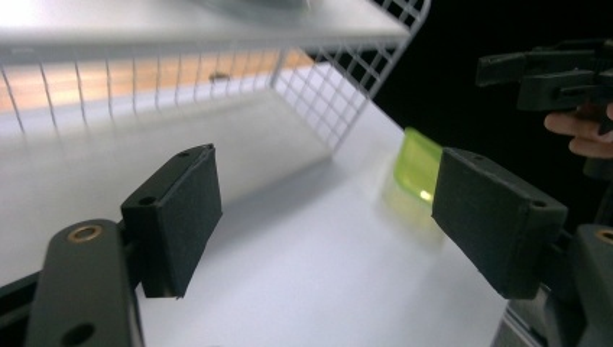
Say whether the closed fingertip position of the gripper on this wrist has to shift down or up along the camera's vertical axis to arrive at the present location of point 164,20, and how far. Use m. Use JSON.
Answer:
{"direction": "up", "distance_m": 0.072}

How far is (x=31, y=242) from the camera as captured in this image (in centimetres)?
23.6

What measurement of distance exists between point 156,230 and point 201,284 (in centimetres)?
23.5

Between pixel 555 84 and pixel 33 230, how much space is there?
0.399m

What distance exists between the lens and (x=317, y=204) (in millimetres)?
397

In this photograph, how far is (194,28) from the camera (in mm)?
163

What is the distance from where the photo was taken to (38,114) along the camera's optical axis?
306 millimetres

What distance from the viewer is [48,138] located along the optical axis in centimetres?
29.4

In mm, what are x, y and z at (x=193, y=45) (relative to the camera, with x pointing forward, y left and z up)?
(162, 59, 66)

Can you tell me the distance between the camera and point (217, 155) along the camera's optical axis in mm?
363

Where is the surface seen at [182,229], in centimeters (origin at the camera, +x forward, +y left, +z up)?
(8.0, 3.2, -1.4)

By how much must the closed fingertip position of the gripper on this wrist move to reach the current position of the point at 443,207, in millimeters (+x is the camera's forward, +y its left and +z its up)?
(-4, -40, -16)

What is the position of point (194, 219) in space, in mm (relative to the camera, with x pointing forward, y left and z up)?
(88, 31, -13)

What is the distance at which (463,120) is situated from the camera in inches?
36.60

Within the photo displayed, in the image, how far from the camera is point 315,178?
1.395ft

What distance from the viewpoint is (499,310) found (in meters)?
0.397

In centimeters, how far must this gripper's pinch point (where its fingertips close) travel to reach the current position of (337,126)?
42.7

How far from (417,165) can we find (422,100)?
523 millimetres

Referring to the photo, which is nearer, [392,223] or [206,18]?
[206,18]

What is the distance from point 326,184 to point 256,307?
19.1 cm

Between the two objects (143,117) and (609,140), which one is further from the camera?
(143,117)

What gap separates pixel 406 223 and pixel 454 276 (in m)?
0.089

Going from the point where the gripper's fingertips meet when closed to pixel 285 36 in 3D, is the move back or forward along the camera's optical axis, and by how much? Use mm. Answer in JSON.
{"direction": "forward", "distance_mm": 98}

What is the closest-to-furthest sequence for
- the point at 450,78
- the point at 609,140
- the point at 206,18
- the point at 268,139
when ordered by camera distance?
1. the point at 206,18
2. the point at 609,140
3. the point at 268,139
4. the point at 450,78

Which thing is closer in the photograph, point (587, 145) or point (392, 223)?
point (587, 145)

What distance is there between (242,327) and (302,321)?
5.8 centimetres

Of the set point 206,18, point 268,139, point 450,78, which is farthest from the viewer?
point 450,78
